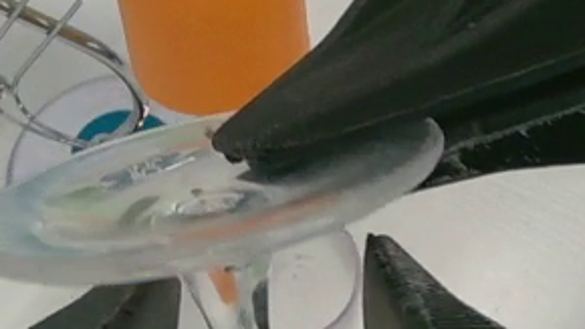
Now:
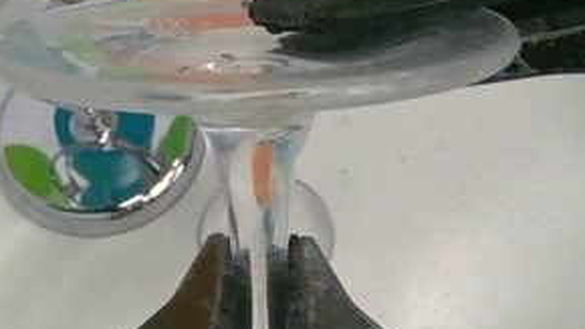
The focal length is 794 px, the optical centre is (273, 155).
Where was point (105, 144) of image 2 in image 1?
hidden
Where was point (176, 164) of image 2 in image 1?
hidden
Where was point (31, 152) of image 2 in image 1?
hidden
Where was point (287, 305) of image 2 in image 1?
moved
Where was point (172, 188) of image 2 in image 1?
hidden
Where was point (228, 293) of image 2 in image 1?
on the gripper
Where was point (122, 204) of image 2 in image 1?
hidden
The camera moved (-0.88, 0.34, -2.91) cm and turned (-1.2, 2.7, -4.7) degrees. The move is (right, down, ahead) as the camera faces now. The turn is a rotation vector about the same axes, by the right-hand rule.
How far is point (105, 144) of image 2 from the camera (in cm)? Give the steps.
Same point in image 1: hidden, so can't triangulate
Depth by eye ≈ 53.9 cm
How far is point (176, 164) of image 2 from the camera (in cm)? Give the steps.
Same point in image 1: hidden, so can't triangulate
Depth by eye ≈ 54.1 cm
